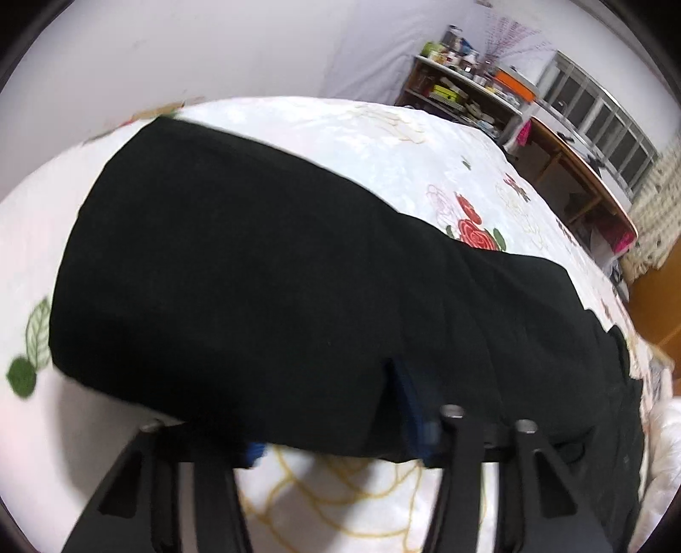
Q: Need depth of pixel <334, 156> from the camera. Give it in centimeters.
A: Approximately 19.5cm.
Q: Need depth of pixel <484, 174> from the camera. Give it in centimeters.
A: Approximately 44.1cm.
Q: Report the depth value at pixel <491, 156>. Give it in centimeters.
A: Approximately 65.6cm.
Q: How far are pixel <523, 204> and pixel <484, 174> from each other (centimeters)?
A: Approximately 18.8cm.
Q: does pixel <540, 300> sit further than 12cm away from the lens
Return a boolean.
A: True
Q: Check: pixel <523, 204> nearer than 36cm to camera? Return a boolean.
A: False
